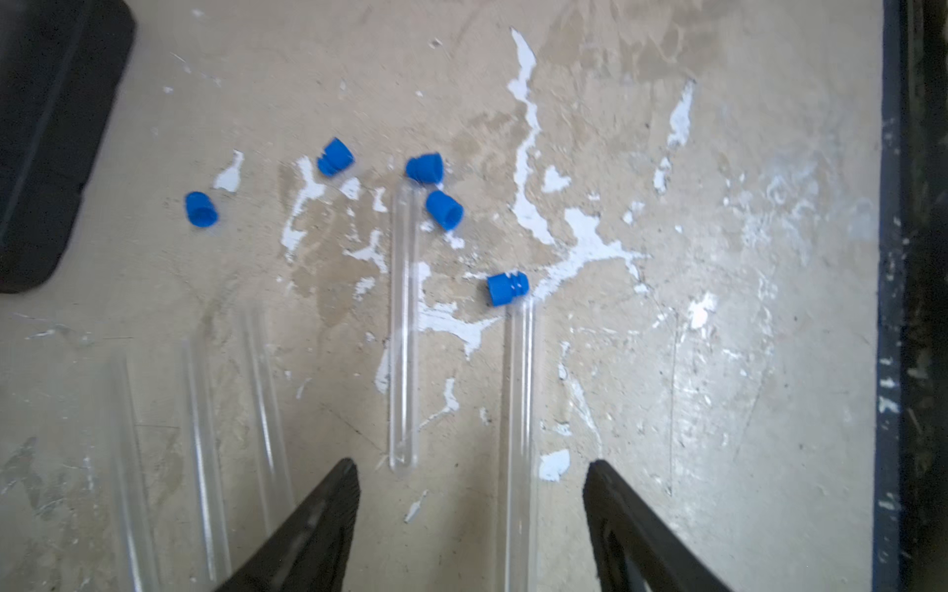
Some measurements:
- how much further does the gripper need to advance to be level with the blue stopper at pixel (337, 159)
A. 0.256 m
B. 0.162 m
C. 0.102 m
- B
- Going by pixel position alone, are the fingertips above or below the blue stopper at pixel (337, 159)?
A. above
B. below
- B
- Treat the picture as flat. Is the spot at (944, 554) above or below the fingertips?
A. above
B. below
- B
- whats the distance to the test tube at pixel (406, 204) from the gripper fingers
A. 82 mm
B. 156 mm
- B
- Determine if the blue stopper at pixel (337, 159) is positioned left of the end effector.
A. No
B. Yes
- B
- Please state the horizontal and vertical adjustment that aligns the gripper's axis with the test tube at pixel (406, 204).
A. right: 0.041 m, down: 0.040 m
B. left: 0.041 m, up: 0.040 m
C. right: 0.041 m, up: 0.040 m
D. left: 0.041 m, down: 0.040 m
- B
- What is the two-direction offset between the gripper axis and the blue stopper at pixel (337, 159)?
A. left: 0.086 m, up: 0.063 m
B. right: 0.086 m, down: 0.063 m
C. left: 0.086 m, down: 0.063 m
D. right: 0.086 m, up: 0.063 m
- A
